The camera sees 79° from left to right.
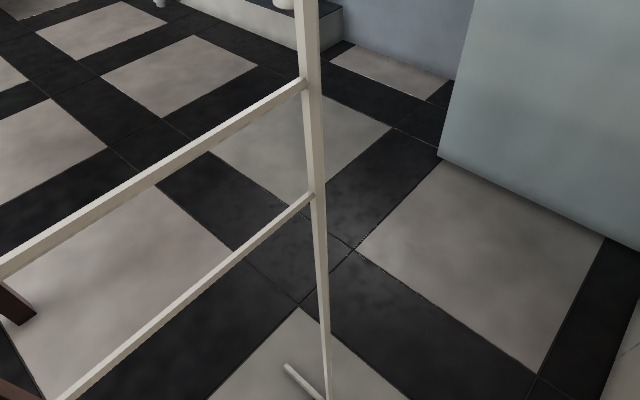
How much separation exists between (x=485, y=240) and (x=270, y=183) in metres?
0.501

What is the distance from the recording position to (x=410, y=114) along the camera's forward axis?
43.60 inches

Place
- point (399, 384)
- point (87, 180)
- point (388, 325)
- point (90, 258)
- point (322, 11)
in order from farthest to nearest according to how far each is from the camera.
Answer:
point (322, 11)
point (87, 180)
point (90, 258)
point (388, 325)
point (399, 384)

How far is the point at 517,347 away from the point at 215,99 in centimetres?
101.9

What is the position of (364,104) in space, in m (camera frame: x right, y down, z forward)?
(0.132, -0.284, 1.149)

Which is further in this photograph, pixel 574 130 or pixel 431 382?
pixel 574 130

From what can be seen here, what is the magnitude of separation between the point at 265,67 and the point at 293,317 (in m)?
0.910

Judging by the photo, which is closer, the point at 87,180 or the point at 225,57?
the point at 87,180

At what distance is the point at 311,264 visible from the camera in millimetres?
783

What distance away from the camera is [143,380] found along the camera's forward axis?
25.33 inches

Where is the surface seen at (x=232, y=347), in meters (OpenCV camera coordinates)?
(-0.153, 0.258, 0.675)

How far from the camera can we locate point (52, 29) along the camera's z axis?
157.9cm

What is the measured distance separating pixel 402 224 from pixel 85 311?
25.70 inches

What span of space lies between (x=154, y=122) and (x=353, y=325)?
32.65 inches

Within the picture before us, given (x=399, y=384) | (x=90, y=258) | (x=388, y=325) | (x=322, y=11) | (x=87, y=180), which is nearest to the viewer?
(x=399, y=384)

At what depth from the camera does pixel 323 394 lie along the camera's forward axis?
61.9cm

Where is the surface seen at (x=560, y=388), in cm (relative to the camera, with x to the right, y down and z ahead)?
(38.1, 29.9, 61.3)

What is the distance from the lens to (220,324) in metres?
0.704

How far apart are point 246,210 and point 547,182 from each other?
2.152 feet

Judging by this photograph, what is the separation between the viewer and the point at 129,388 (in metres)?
0.636

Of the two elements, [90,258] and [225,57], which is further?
[225,57]

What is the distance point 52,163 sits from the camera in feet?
3.348

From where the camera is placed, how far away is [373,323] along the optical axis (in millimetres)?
695
